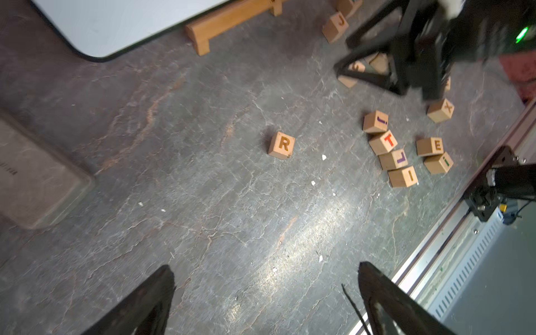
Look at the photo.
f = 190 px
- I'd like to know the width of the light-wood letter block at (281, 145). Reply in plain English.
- In reality, the light-wood letter block at (281, 145) is 3.5 centimetres wide.
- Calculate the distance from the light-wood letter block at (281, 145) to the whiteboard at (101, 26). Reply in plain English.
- The light-wood letter block at (281, 145) and the whiteboard at (101, 26) are 24.0 centimetres apart.
